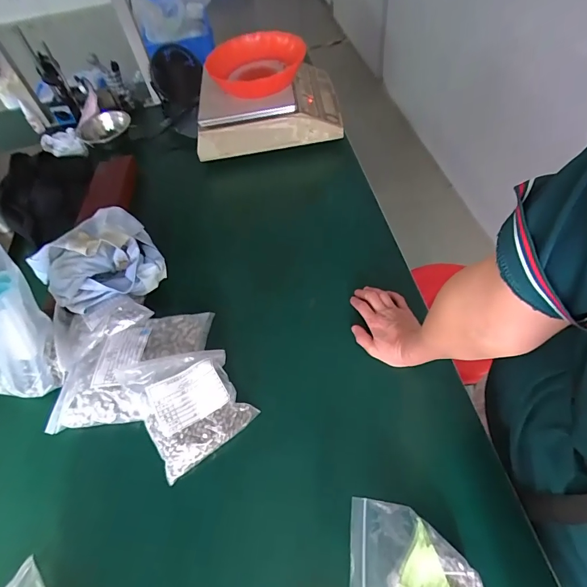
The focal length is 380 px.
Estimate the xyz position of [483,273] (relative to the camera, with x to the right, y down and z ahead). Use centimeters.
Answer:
(15.3, -1.6, 30.8)

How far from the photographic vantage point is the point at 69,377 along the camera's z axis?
0.564 metres

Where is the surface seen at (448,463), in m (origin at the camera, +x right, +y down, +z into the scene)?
(0.204, 0.224, 0.503)

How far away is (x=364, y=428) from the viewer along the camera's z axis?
54.6 centimetres

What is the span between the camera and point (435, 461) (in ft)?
1.671

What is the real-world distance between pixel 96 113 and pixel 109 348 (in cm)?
67.9

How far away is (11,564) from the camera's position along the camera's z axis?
460 millimetres

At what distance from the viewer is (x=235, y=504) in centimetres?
52.3

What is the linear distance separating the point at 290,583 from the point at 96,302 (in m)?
0.489

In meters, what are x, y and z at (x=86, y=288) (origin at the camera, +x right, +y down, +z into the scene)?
(-0.331, -0.008, 0.610)

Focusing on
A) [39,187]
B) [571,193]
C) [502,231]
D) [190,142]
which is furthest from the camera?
[190,142]

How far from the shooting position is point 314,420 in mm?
560

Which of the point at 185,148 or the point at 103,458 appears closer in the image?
the point at 103,458

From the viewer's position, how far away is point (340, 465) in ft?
1.767

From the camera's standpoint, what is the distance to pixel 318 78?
0.982m

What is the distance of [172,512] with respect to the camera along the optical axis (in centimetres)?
50.6

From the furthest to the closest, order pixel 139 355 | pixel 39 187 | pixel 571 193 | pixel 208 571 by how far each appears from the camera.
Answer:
pixel 39 187 > pixel 139 355 > pixel 208 571 > pixel 571 193

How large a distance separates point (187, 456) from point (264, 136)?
0.652m

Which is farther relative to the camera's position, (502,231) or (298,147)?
(298,147)

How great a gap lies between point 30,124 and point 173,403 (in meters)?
0.980

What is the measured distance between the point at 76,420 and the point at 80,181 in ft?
1.815

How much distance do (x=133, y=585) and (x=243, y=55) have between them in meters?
0.929

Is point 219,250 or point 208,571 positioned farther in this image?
point 219,250
